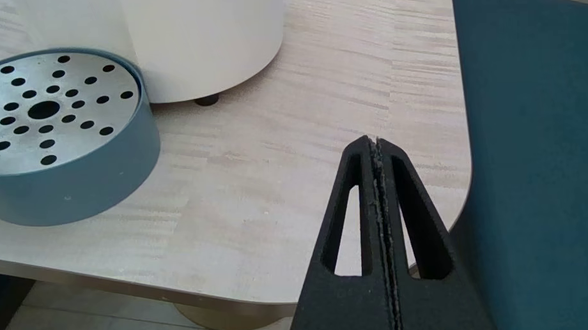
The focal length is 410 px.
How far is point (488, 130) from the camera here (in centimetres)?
74.2

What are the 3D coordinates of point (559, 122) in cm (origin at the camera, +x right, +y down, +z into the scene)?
(51.5, -8.2, 75.1)

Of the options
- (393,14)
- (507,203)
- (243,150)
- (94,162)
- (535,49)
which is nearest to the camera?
(94,162)

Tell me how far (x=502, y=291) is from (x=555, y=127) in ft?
1.268

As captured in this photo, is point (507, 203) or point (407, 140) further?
point (507, 203)

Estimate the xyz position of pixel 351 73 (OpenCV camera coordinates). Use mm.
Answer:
(52, -82, 368)

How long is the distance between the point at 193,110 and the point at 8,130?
0.121m

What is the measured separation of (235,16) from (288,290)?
192mm

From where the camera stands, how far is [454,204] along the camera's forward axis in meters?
0.271

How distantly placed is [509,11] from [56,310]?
1353 millimetres

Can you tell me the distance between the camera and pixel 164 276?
24.4 cm

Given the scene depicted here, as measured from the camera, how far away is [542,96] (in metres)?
0.803

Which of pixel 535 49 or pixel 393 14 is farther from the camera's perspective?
pixel 535 49

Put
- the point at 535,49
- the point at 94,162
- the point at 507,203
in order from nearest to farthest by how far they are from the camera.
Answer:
the point at 94,162, the point at 507,203, the point at 535,49

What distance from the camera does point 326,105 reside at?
1.109ft

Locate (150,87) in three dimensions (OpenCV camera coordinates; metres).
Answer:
(-0.104, -0.057, 0.314)

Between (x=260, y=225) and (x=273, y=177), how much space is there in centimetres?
3.9

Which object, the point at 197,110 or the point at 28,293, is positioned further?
the point at 28,293

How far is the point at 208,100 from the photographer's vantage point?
34.3 centimetres

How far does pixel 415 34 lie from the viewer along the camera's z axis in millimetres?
413

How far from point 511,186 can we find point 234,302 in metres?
0.580

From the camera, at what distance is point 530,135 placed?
2.394 ft

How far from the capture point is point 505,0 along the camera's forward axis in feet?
3.471
